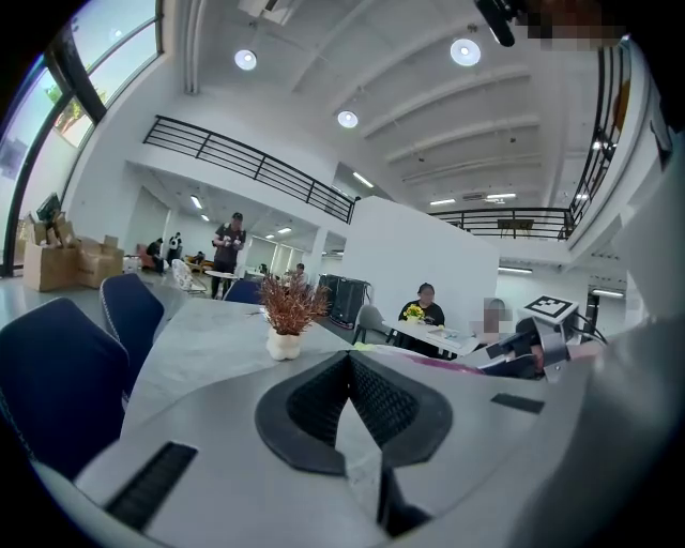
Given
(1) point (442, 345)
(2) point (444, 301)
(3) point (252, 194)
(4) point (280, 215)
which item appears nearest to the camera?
(1) point (442, 345)

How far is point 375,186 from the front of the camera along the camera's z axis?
19.344ft

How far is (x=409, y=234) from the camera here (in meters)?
3.319

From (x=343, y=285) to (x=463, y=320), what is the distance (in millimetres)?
2441

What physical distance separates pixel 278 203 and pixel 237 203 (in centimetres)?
155.5

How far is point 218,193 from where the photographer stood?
3.347 m

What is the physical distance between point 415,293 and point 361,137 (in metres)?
5.867

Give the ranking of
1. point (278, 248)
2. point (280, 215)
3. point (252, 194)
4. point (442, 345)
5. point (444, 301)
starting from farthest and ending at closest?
point (278, 248) > point (280, 215) > point (252, 194) > point (444, 301) > point (442, 345)

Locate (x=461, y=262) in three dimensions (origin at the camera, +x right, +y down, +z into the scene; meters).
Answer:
(2.008, -0.177, 2.443)

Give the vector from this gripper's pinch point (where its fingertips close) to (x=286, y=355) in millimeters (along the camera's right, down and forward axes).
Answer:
(-178, 187, 314)

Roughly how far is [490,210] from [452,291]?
309.7cm

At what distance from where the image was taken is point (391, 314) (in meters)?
3.282

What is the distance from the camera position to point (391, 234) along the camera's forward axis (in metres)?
3.689

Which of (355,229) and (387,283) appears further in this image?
(355,229)

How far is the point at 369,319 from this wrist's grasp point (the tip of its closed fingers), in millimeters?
1638

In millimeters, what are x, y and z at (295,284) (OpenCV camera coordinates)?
(-133, 30, 426)

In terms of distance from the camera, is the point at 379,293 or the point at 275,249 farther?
the point at 275,249

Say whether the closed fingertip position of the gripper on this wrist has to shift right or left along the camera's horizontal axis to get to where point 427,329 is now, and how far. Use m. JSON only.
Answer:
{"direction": "right", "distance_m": 0.674}

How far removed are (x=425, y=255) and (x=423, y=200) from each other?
6.272m

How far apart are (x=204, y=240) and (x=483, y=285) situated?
347.13 inches

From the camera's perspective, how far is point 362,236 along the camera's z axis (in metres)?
4.440

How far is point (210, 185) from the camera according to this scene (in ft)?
8.880

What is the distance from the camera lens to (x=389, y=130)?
4.497 metres

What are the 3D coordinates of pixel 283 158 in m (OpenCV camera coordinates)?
(-1.658, -3.056, 3.658)

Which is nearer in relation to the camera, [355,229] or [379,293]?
[379,293]

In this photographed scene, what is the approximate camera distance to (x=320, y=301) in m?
0.460

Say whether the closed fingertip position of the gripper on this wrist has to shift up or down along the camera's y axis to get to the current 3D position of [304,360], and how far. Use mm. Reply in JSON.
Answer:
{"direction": "down", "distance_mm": 220}
